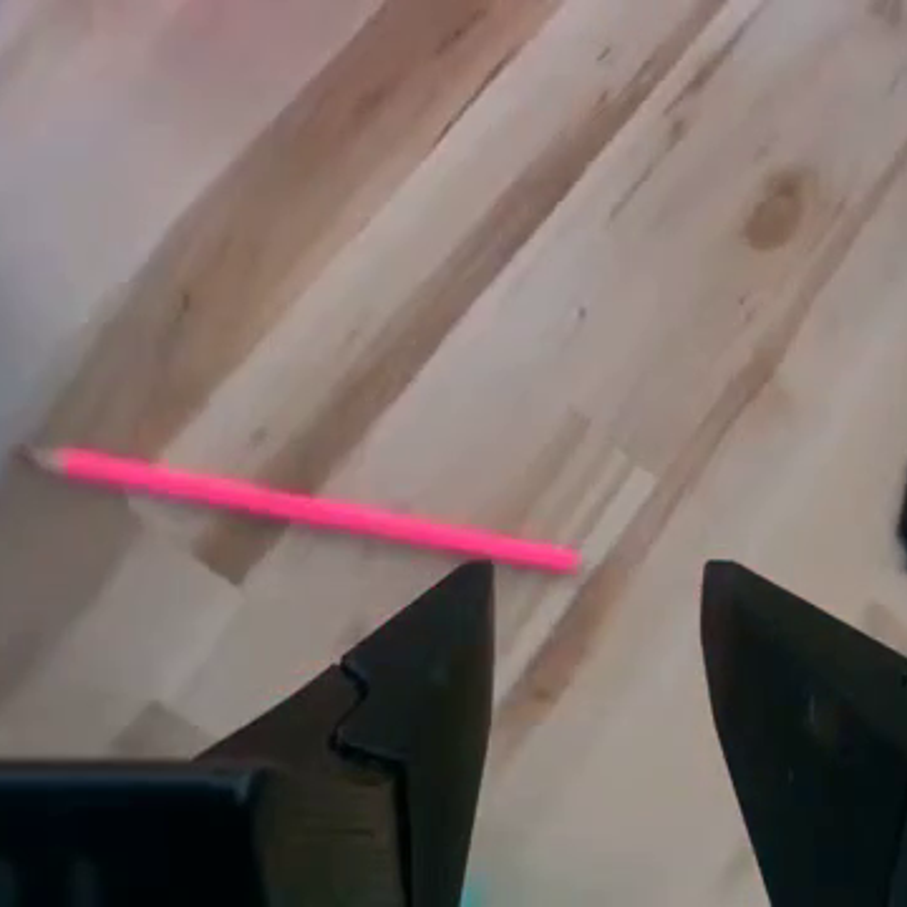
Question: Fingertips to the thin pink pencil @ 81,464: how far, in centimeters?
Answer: 19.8

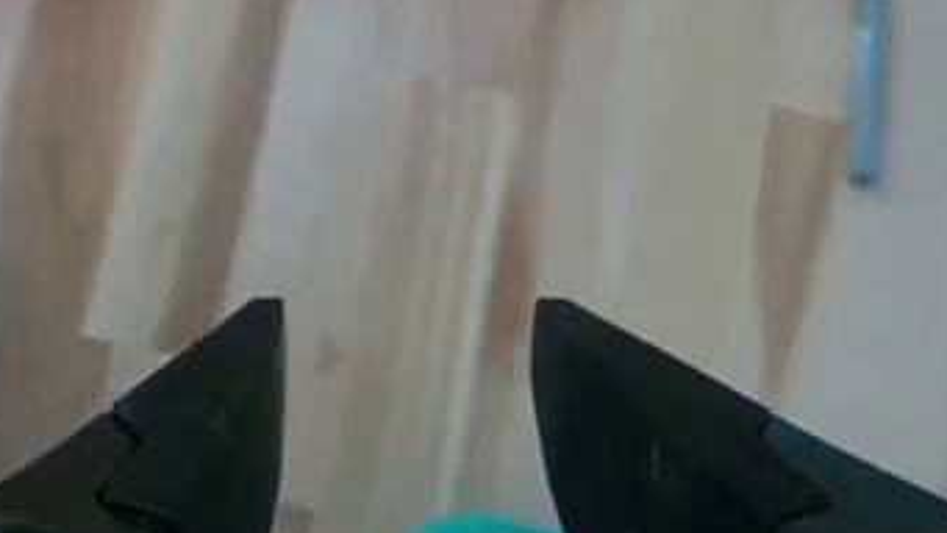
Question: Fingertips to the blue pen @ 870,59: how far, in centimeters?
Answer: 31.3

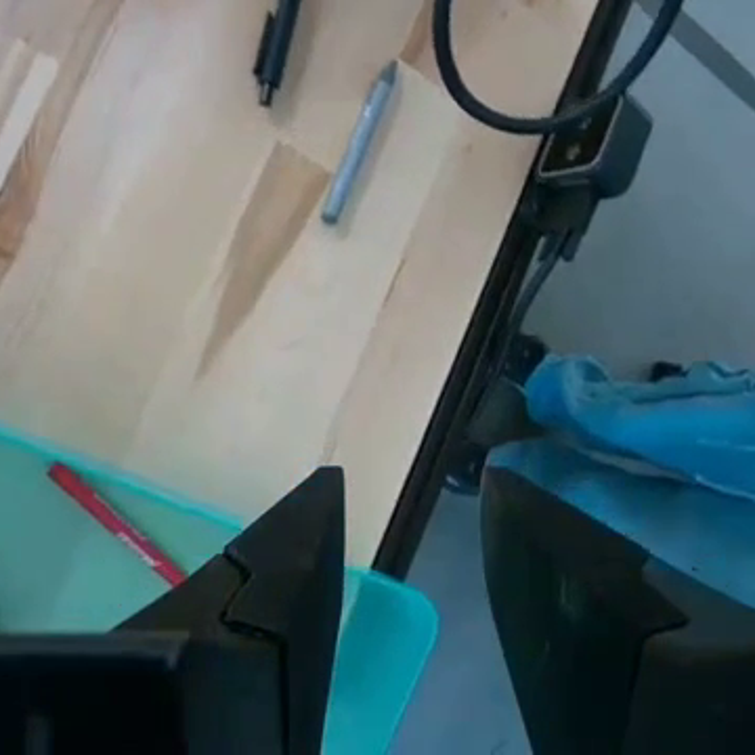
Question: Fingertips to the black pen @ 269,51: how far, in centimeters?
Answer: 26.8

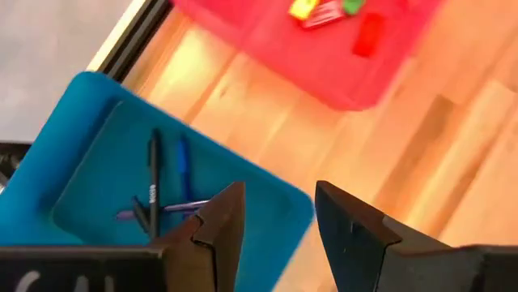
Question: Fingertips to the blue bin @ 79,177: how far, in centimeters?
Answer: 28.7

